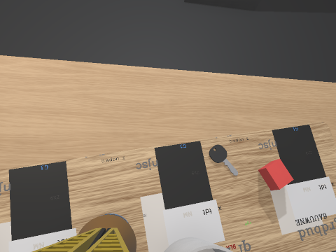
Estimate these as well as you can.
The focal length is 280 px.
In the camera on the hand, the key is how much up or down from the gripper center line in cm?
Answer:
0.9cm up
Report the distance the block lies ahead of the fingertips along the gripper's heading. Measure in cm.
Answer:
About 24.8cm
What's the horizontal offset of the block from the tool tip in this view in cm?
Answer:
16.9cm right
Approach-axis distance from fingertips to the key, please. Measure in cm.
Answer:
About 26.2cm
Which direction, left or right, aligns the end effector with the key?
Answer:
Right
